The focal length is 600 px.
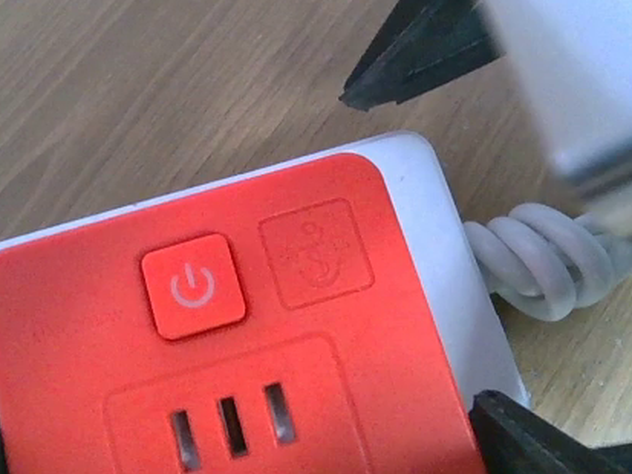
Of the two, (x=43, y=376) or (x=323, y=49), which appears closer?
(x=43, y=376)

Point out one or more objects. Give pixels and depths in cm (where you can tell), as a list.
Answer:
- plug (236, 350): 7.9 cm
- white coiled cord (540, 259)

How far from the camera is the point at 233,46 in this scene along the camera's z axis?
0.609ft

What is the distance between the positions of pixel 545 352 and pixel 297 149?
0.089m

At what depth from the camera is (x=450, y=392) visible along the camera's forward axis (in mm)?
81

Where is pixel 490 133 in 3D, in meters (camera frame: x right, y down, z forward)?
(0.052, -0.031, 0.186)

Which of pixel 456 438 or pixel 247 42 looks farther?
pixel 247 42

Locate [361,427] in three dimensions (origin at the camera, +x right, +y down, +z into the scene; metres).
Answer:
(0.006, 0.024, 0.079)

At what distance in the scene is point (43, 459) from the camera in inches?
2.94

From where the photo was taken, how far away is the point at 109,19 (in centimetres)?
18.5

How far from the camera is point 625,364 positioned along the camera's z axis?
174 millimetres

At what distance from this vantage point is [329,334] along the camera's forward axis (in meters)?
0.081

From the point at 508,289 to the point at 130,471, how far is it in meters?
0.109

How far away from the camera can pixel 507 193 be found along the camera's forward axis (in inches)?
7.15

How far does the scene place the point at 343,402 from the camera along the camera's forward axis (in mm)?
79

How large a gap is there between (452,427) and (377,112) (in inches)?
4.79

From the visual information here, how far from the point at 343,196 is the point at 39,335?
46 mm

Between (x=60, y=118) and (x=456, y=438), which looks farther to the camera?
(x=60, y=118)
